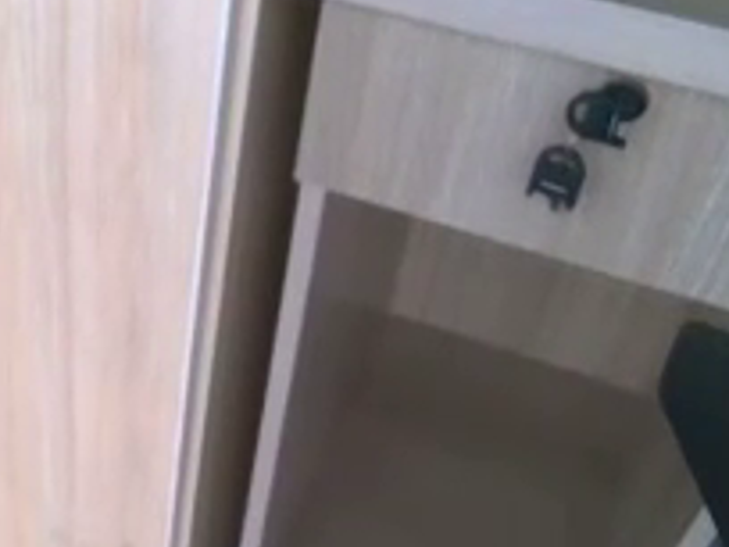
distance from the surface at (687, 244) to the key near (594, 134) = 8 cm.
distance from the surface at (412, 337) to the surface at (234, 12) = 61 cm.
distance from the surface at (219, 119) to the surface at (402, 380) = 54 cm.
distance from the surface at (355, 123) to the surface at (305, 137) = 3 cm.
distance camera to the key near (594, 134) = 59 cm.
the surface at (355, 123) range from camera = 63 cm.
